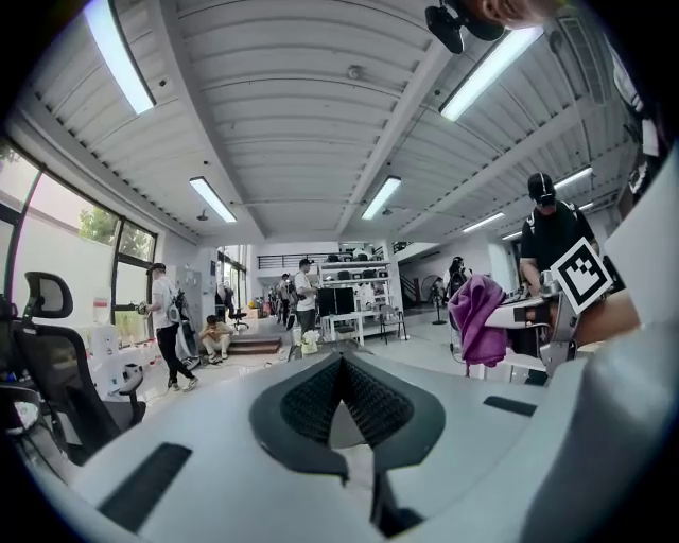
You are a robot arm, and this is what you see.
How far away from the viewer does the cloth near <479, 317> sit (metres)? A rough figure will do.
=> 0.2
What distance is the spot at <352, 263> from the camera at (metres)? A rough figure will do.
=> 3.9
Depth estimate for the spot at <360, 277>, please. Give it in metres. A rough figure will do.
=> 4.0
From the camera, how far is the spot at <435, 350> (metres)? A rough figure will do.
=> 2.5
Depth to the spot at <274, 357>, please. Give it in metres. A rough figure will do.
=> 2.8
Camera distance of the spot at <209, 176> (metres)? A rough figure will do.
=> 1.8
